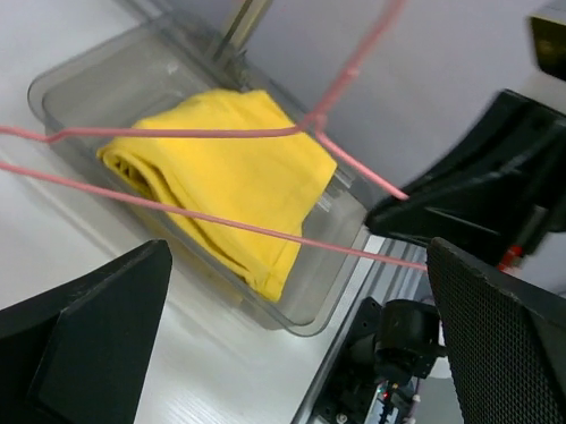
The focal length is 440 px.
Query: Give me the range from the camera to the surface at (233, 204).
Result: 575mm
Query: How far is the surface at (303, 228) from me, looking through this camera?
Result: 677mm
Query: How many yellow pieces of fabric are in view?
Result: There is one yellow piece of fabric.
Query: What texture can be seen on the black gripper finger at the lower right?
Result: It has a fine, dotted, mesh-like texture.
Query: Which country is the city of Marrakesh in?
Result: Marrakesh is in Morocco.
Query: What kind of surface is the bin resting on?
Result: A smooth white tabletop
Query: Which one is less deep in the scene, the grey bin at (93, 74) or the surface at (530, 169)?
Result: the surface at (530, 169)
Query: am i right that the spot at (222, 176) is further from camera than the surface at (499, 255)
Result: yes
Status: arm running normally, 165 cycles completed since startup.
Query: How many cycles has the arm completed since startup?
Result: The arm has completed 165 cycles since startup.
